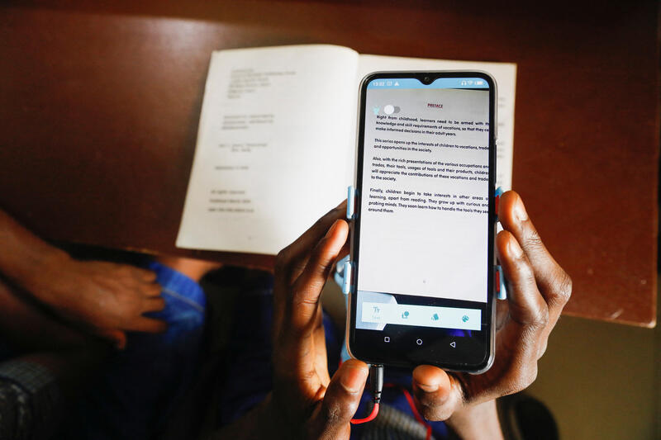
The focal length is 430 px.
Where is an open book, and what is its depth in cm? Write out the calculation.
Location: (291, 141)
Edge pixels: (187, 196), (514, 64)
Size in the image = sqrt((514 - 187)^2 + (196 - 64)^2) = 353 px
Actual size ≈ 26.5 cm
Depth = focal length * actual size / size in the image = 430 * 26.5 / 353 = 32.3 cm
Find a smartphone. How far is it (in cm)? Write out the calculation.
Location: (424, 222)
Edge pixels: (421, 363), (429, 73)
Size in the image = sqrt((429 - 421)^2 + (363 - 73)^2) = 290 px
Actual size ≈ 15.8 cm
Depth = focal length * actual size / size in the image = 430 * 15.8 / 290 = 23.4 cm
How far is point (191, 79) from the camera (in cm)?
34.7
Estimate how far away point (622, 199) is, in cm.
30.1
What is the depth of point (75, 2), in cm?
36.7
